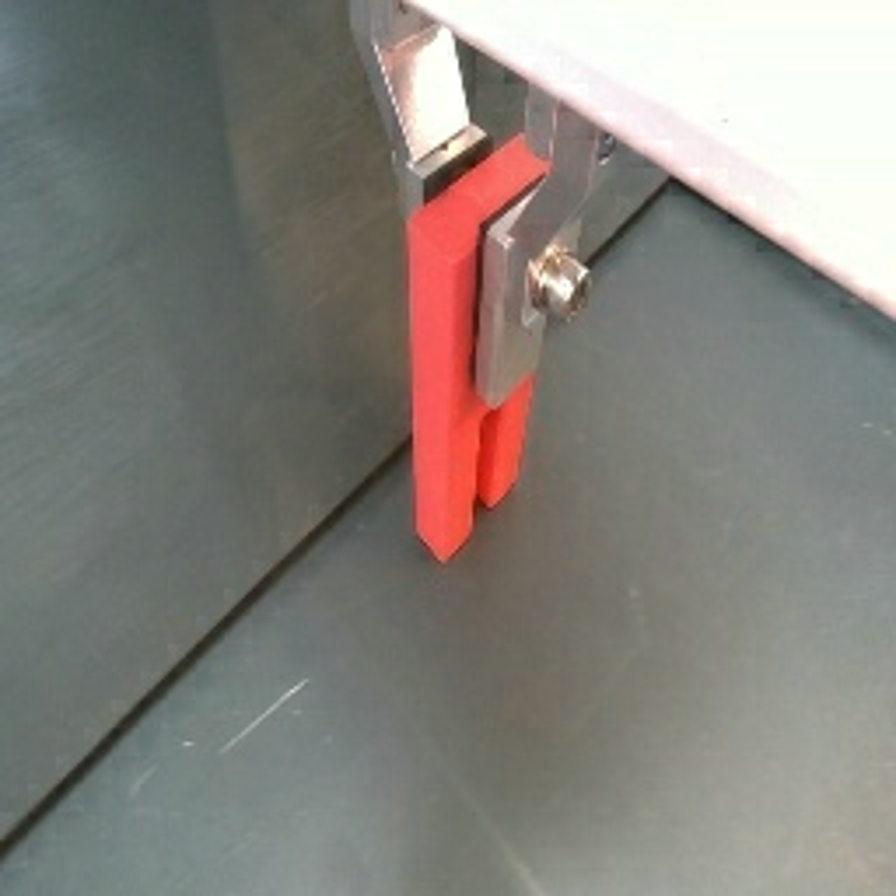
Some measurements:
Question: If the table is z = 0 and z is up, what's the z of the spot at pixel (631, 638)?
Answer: 0.0 centimetres

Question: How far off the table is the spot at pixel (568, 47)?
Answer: 14.0 centimetres

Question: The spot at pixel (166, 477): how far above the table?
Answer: 3.7 centimetres

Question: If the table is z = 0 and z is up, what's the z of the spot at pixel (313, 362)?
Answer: 3.6 centimetres

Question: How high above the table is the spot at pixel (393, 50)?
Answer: 12.1 centimetres

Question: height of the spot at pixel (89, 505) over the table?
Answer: 4.2 centimetres

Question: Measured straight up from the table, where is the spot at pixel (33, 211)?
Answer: 8.7 centimetres

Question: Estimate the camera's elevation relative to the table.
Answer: 17.4 centimetres

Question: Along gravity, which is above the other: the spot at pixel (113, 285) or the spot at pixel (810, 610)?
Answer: the spot at pixel (113, 285)

